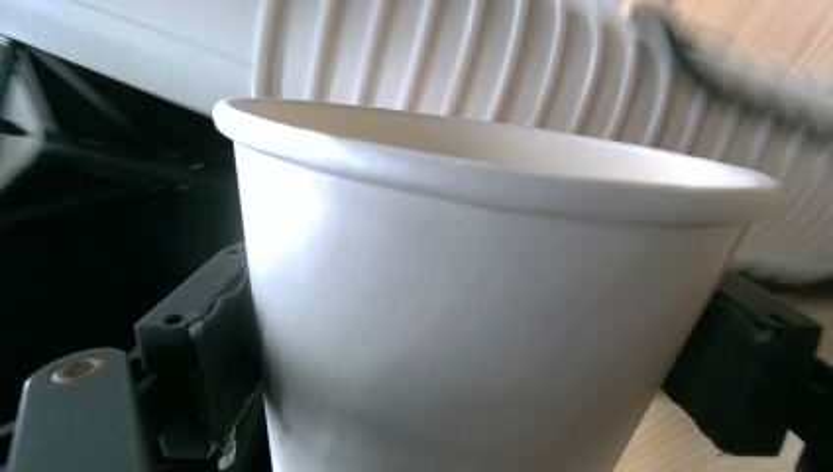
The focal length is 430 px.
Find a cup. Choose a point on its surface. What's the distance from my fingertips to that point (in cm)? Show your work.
Where the fingertips would meet: at (449, 260), depth ~ 11.2 cm
Cup: at (492, 295), depth ~ 5.0 cm
Forward = object depth - fingertip depth = 5.0 - 11.2 = -6.2 cm
Right of the fingertips ~ 0.0 cm
Down from the fingertips ~ 0.1 cm
Distance = sqrt(forward**2 + right**2 + down**2) = sqrt((-6.2)**2 + 0.0**2 + 0.1**2) = 6.2 cm
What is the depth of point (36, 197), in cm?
150.8
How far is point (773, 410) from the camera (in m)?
0.065
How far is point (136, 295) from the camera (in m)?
1.555
